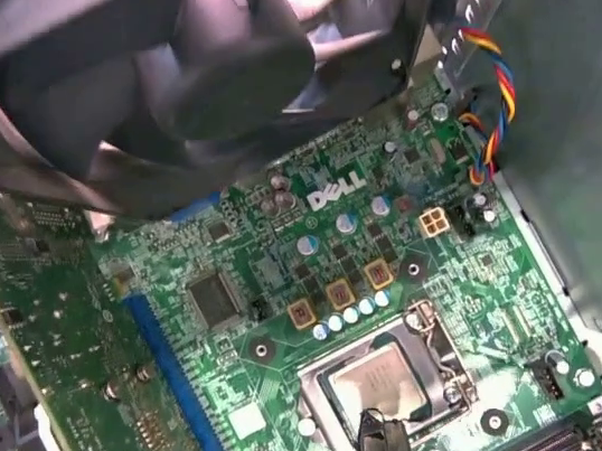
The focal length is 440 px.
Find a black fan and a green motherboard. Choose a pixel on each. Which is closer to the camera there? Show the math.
Black fan: at (148, 91), depth ~ 8.7 cm
Green motherboard: at (205, 350), depth ~ 19.4 cm
Depths: 8.7 < 19.4
Closer to the camera: black fan
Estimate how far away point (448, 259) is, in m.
0.196
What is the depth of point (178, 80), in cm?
8.3
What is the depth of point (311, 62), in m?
0.101
